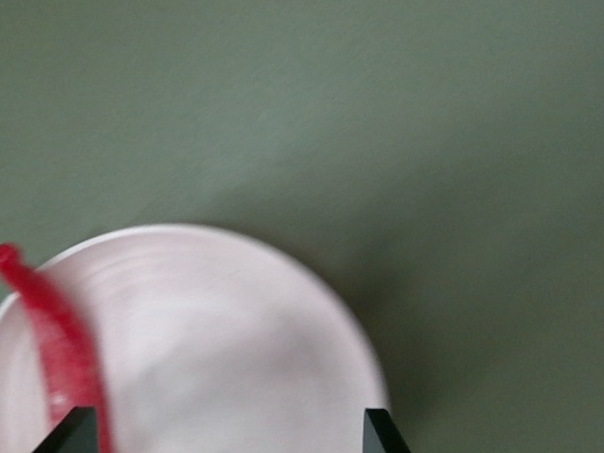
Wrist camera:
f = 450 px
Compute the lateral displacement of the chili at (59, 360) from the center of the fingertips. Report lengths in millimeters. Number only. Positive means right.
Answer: -81
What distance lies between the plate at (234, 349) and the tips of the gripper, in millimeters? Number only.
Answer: 58
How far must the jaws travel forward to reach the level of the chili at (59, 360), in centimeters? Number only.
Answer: 3.9
